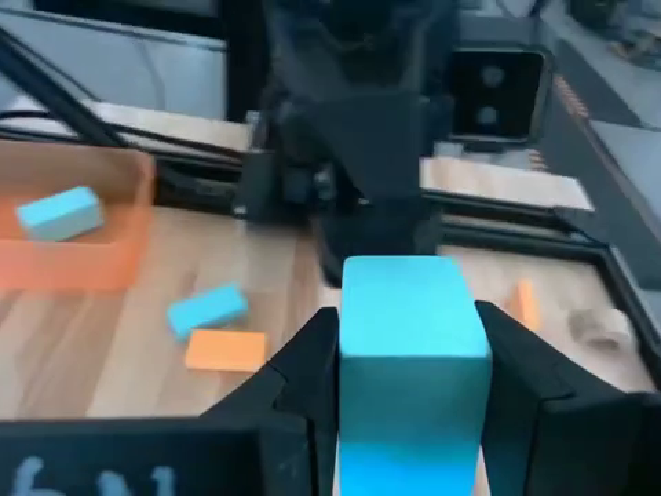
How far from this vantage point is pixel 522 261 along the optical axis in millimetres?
513

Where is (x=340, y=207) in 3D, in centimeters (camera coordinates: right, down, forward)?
(0.5, -1.8, 20.2)

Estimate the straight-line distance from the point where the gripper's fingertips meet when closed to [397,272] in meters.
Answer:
0.014

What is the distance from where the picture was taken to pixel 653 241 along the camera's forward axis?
2245 mm

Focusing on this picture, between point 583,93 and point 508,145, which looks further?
point 583,93

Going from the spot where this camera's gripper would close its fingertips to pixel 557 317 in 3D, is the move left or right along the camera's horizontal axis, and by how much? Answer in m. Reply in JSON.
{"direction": "right", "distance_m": 0.224}

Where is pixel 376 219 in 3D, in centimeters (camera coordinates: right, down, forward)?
(2.0, -1.2, 19.4)

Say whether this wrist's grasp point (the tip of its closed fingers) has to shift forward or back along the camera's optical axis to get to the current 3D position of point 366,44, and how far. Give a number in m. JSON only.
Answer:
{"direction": "forward", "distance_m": 0.032}

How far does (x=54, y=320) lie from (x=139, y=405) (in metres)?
0.110

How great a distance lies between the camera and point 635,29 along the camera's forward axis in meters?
4.241

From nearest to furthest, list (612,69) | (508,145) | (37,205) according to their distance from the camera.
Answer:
(508,145) → (37,205) → (612,69)

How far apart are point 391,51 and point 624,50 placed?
526.9 centimetres

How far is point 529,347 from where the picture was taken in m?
0.078

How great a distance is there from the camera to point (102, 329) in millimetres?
374

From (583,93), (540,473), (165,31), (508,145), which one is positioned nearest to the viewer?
(540,473)

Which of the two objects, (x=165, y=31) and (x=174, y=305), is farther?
(x=165, y=31)

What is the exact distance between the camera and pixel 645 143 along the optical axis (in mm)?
2987

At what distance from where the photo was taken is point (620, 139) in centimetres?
298.7

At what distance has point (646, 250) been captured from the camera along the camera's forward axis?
219.2 centimetres

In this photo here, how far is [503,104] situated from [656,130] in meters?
3.813

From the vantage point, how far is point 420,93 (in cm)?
13.2

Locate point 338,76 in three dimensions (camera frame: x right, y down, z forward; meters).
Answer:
(0.002, -0.052, 0.136)

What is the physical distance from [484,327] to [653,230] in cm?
279.8

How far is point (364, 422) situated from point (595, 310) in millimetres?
441

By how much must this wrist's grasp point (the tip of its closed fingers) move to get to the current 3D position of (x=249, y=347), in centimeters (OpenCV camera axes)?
(-8.0, 6.2, 25.9)

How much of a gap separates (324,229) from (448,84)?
0.086 m

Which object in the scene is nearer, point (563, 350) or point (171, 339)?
point (171, 339)
